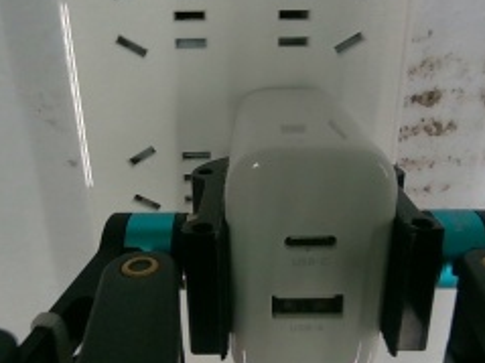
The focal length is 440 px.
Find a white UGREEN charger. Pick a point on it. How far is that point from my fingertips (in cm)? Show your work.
Where the fingertips would meet: at (281, 193), depth ≈ 11.2 cm
White UGREEN charger: at (311, 185), depth ≈ 7.6 cm
Ahead = object depth − fingertip depth = 7.6 − 11.2 = -3.6 cm
Right of the fingertips ≈ 0.2 cm
Down from the fingertips ≈ -0.3 cm
Distance = √(ahead² + right² + down²) = √((-3.6)² + 0.2² + (-0.3)²) = 3.6 cm
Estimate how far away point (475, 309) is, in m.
0.065
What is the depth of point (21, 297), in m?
0.163
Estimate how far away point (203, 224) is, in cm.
7.8
